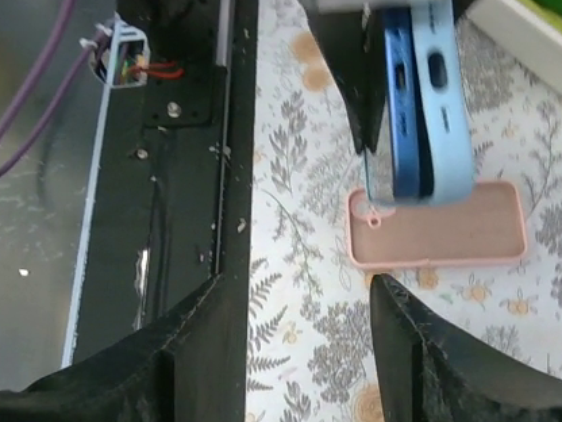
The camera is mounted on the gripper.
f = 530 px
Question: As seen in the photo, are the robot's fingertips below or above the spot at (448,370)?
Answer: above

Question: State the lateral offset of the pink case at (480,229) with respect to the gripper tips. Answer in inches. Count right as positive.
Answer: +6.1

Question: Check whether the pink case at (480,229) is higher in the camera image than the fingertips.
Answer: yes

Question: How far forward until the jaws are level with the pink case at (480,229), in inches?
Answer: 8.2

